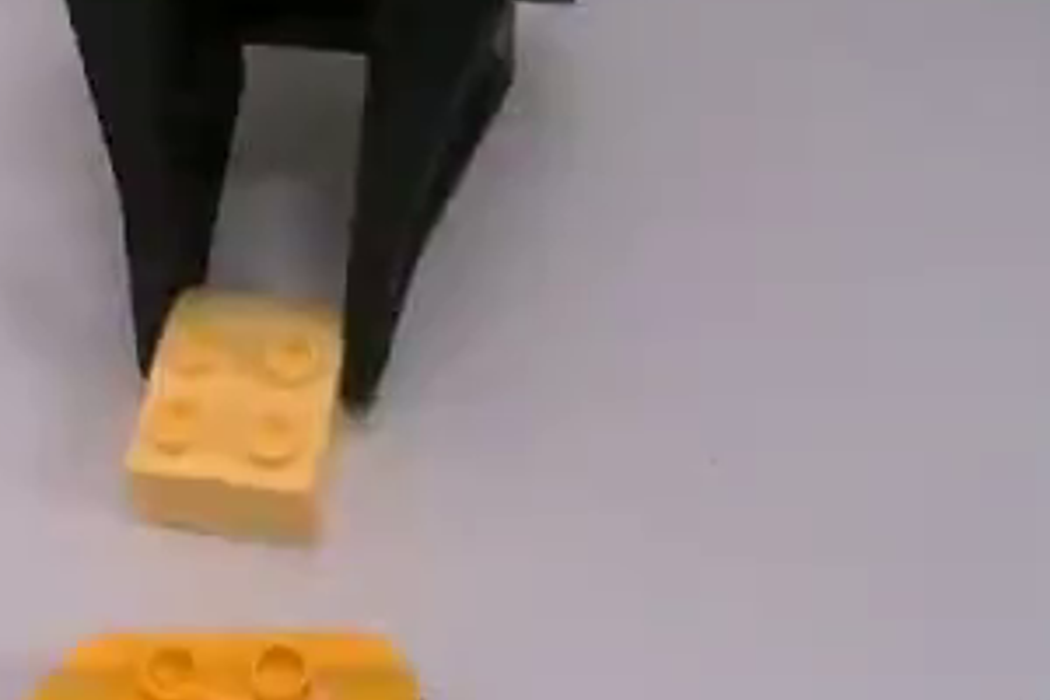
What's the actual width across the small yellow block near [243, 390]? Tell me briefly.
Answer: Probably around 3.2 cm.
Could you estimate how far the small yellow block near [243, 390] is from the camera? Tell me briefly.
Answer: The small yellow block near [243, 390] sits about 23.4 cm away.
